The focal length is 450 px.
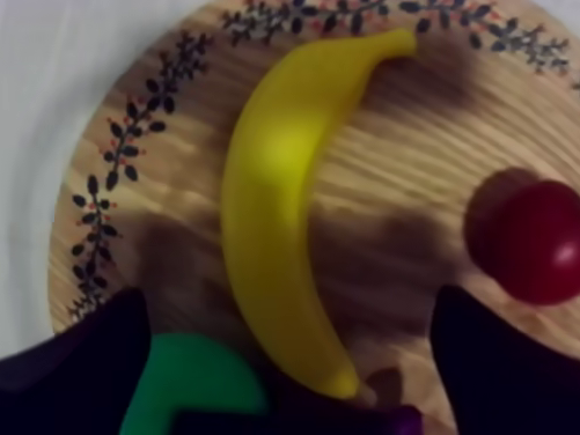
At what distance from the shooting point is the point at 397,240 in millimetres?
182

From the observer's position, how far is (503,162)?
0.17 meters

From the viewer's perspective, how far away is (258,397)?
161mm

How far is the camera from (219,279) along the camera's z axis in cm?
19.0

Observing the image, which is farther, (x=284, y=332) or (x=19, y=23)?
(x=19, y=23)

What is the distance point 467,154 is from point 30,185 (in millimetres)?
204

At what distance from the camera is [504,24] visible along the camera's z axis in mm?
159

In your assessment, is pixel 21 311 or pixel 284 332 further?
pixel 21 311

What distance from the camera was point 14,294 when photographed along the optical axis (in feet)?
0.67

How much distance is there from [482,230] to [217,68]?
0.422 ft

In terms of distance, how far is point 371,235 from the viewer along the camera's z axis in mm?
183

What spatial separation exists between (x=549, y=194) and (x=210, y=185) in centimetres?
13.2

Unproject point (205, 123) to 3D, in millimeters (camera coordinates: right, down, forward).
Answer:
(-35, -39, 180)

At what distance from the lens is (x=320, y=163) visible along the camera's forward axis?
182 mm

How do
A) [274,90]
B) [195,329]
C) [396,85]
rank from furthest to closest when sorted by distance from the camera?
[195,329] → [396,85] → [274,90]

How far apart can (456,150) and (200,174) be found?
0.11 metres

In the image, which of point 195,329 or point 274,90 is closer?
point 274,90

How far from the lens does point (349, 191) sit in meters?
0.18

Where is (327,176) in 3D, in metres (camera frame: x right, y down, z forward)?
(0.015, -0.017, 0.182)

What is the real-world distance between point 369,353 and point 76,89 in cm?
18.1

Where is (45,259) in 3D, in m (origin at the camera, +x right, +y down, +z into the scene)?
(-0.123, 0.021, 0.201)

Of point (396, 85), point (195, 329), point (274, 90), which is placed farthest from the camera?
point (195, 329)
